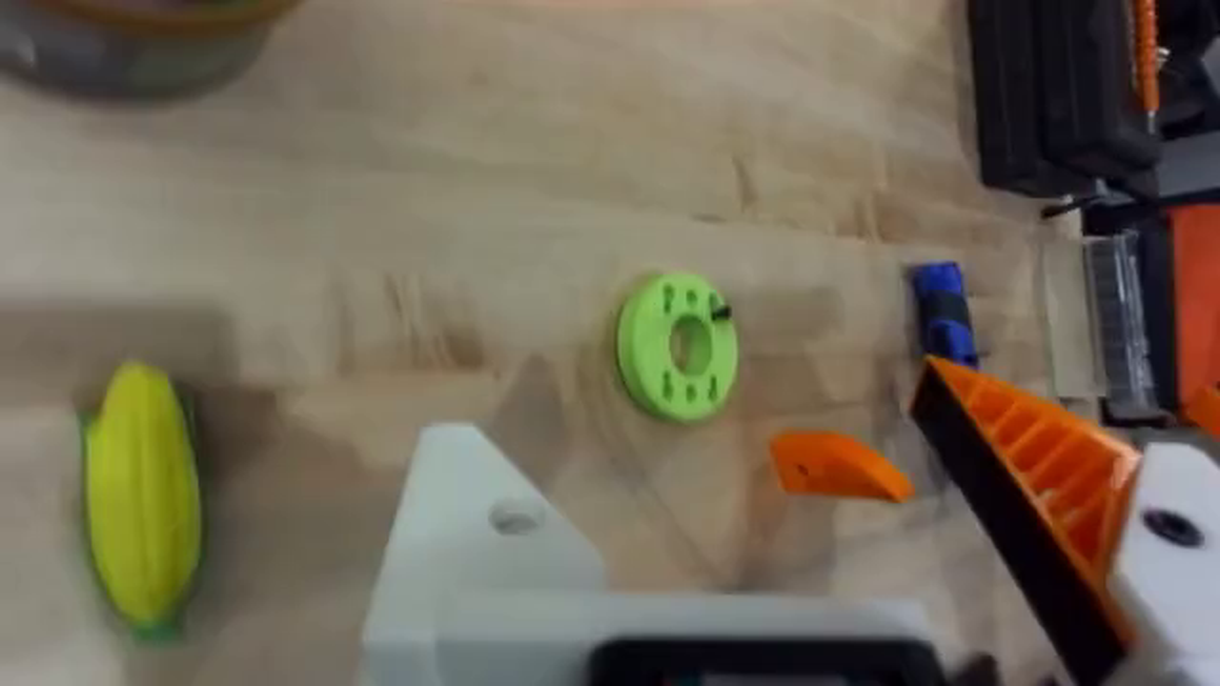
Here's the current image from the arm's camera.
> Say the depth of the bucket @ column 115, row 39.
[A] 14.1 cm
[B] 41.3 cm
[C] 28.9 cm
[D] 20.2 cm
[D]
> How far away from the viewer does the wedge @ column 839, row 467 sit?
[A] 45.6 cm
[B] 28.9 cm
[A]
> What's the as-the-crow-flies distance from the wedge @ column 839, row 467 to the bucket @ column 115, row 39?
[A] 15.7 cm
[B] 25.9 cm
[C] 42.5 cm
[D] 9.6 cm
[C]
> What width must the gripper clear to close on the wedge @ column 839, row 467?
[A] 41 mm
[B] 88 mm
[A]
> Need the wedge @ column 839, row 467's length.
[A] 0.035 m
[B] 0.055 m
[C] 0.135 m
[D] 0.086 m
[D]
